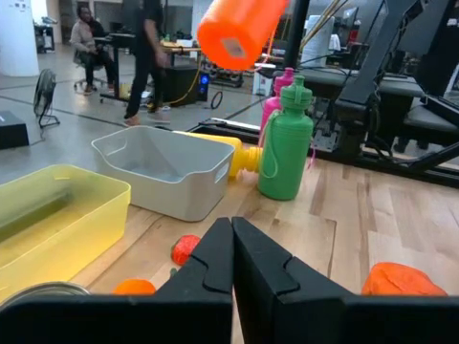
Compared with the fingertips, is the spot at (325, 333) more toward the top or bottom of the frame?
The spot at (325, 333) is closer to the bottom edge than the fingertips.
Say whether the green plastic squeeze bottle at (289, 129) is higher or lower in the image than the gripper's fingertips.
In the image, the green plastic squeeze bottle at (289, 129) appears higher than the gripper's fingertips.
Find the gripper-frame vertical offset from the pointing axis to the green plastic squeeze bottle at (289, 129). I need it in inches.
In the end effector's frame, the vertical correction needed to align with the green plastic squeeze bottle at (289, 129) is 1.5 in down.
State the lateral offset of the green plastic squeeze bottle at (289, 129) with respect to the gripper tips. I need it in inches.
The off-center distance of the green plastic squeeze bottle at (289, 129) from the gripper centerline is 4.6 in to the right.
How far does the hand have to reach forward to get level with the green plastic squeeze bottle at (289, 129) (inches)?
Projected onto the approach axis, the distance from the fingertips to the green plastic squeeze bottle at (289, 129) comes to 14.4 in.
